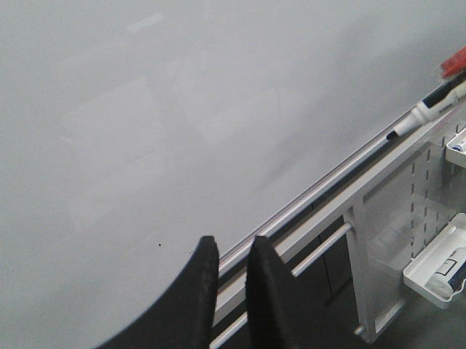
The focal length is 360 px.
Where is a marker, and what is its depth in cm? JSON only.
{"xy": [450, 94], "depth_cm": 20.6}
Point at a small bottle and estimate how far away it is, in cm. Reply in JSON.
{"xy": [445, 281], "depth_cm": 61.0}
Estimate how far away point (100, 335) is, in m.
0.304
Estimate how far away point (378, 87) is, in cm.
40.9
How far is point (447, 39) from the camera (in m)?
0.460
